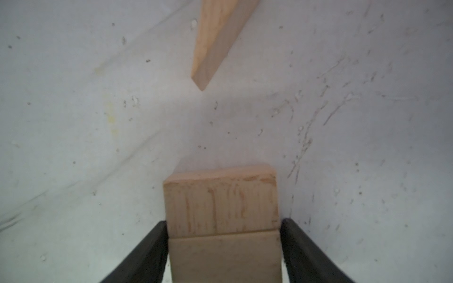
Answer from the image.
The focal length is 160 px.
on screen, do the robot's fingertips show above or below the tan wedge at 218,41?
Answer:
Below
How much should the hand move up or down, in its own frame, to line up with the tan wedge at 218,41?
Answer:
Up 93 mm
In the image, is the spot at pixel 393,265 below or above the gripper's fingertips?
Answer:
Below
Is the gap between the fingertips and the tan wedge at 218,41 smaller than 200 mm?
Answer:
Yep
